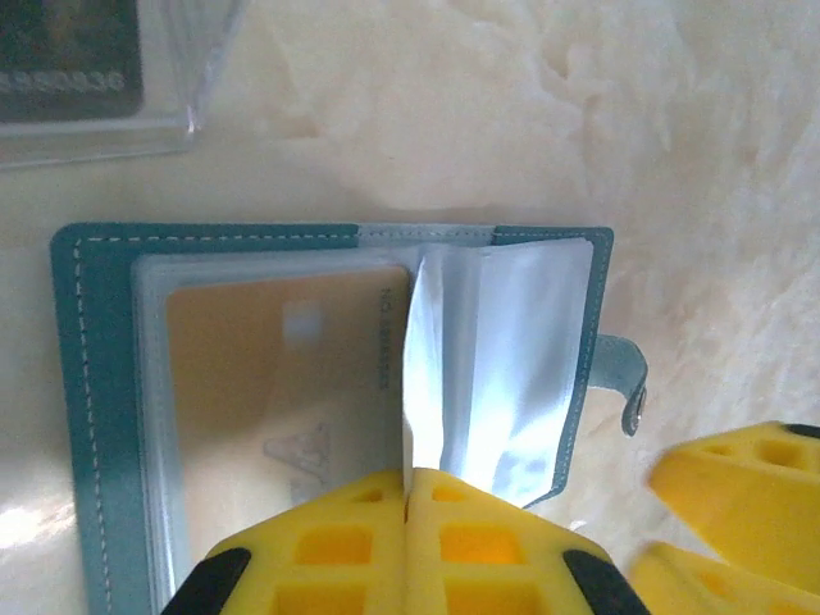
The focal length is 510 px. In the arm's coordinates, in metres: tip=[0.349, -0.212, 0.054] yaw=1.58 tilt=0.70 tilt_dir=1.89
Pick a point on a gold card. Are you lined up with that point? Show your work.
Gold card: pixel (282, 385)
Spot straight below the gripper: (323, 433)
Gap right in the image: about -0.009 m
Gap up in the image: about 0.013 m
Image right, in the arm's axes = (cos(yaw), sin(yaw)) = (cos(1.58), sin(1.58)) = (-0.009, 1.000)
Image up, in the arm's axes = (-sin(yaw), cos(yaw)) = (-1.000, -0.009)
Move = gap right * image right + gap up * image up = -0.009 * (-0.009, 1.000) + 0.013 * (-1.000, -0.009) = (-0.013, -0.009) m
New position = tip + move = (0.349, -0.212) + (-0.013, -0.009) = (0.336, -0.221) m
Distance to move = sqrt((-0.013)^2 + (-0.009)^2) = 0.016 m
Lined up (within 0.02 m)? 0.016 < 0.02, so yes
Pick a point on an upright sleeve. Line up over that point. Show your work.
Upright sleeve: pixel (424, 364)
Spot straight below the gripper: (323, 433)
Gap right in the image: about 0.026 m
Gap up in the image: about 0.012 m
Image right, in the arm's axes = (cos(yaw), sin(yaw)) = (cos(1.58), sin(1.58)) = (-0.009, 1.000)
Image up, in the arm's axes = (-sin(yaw), cos(yaw)) = (-1.000, -0.009)
Move = gap right * image right + gap up * image up = 0.026 * (-0.009, 1.000) + 0.012 * (-1.000, -0.009) = (-0.012, 0.026) m
New position = tip + move = (0.349, -0.212) + (-0.012, 0.026) = (0.337, -0.186) m
Distance to move = sqrt((-0.012)^2 + 0.026^2) = 0.029 m
Already lined up (within 0.02 m)? 0.029 >= 0.02, so no
